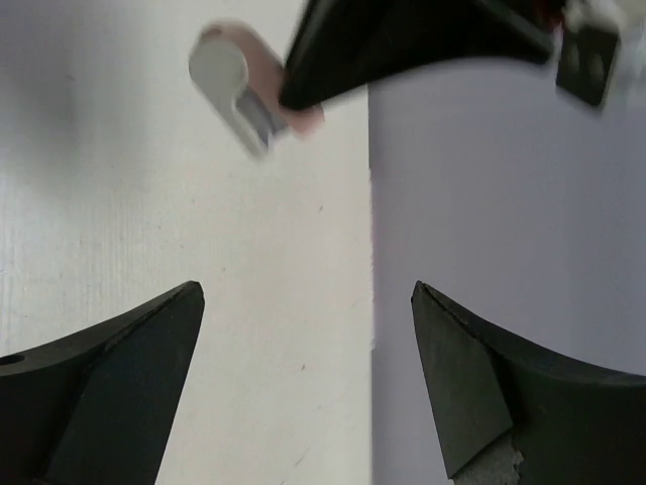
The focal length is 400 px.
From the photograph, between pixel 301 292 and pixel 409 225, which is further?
pixel 409 225

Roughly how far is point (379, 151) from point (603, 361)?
0.474 m

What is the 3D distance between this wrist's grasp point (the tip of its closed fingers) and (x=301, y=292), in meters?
0.341

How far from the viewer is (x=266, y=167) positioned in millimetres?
429

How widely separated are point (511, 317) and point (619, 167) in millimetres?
258

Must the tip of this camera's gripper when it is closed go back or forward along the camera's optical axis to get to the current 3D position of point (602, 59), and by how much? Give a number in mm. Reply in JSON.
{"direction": "forward", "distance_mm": 34}

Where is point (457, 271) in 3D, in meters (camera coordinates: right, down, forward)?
(0.220, 0.037, 0.647)

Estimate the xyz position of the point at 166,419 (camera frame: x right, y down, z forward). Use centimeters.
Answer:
(-4.7, 5.1, 11.7)

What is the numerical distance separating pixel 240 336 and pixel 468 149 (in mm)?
472

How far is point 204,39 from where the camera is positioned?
16.8cm

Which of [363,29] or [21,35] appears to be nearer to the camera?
[363,29]

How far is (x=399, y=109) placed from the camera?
0.695m

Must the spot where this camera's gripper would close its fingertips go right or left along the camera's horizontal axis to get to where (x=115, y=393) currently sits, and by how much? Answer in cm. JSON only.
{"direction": "left", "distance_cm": 4.1}

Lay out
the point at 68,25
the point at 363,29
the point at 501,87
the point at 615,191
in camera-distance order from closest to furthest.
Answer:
the point at 363,29 → the point at 68,25 → the point at 615,191 → the point at 501,87

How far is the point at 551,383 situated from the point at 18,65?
0.965 ft

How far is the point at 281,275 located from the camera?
449 mm

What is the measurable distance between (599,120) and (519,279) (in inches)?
9.78

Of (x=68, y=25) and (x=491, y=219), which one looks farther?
(x=491, y=219)

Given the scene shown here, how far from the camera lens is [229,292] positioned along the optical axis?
0.375 m

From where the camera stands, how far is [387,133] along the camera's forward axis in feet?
2.318

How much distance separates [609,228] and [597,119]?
154 mm

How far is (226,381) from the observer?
369 millimetres

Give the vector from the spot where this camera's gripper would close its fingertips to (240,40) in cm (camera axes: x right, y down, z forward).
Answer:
(-2.8, -10.3, 1.5)

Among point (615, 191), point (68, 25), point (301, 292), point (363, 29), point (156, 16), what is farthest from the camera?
point (615, 191)

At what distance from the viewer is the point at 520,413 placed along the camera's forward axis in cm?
7.0

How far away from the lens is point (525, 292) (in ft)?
1.959

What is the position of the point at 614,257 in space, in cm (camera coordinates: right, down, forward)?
(40.3, 1.2, 54.1)
